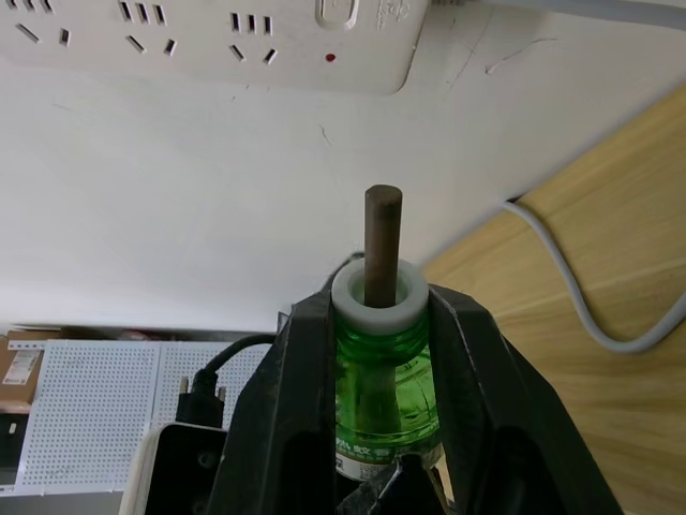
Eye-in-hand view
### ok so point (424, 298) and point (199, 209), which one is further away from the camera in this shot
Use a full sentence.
Given point (424, 298) and point (199, 209), the farther one from the lens is point (199, 209).

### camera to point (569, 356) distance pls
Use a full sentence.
Point (569, 356) has a depth from the camera of 30.8cm.

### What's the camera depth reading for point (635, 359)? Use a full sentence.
The scene depth at point (635, 359) is 25.3cm.

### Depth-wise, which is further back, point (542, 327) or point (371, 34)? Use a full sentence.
Ranking point (542, 327) and point (371, 34) by depth, the farther comes out as point (542, 327).

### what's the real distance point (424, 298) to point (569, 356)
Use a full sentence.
distance from point (424, 298) to point (569, 356) is roughly 26.9cm

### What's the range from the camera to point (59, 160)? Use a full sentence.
From where the picture was taken, point (59, 160) is about 33.0cm away.

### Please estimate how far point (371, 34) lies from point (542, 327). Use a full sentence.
The distance of point (371, 34) from point (542, 327) is about 27.9cm.

